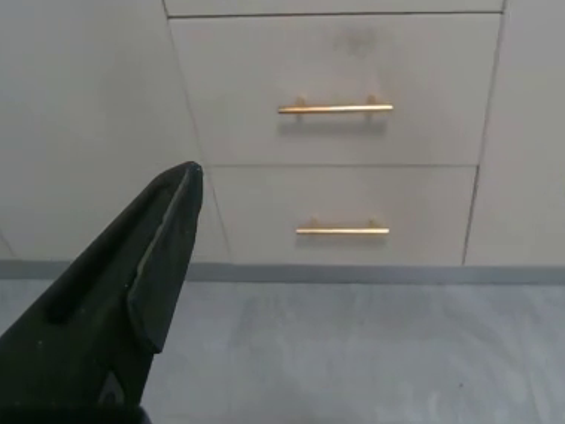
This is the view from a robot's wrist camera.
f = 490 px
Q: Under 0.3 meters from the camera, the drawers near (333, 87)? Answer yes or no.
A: No.
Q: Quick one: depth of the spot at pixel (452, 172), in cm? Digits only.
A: 71.3
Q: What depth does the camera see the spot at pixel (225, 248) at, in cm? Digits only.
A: 88.6
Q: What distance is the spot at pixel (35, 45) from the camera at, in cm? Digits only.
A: 66.5
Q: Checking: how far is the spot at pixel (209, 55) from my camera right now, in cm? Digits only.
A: 63.8
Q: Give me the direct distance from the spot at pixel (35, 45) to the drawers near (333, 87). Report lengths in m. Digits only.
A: 0.384
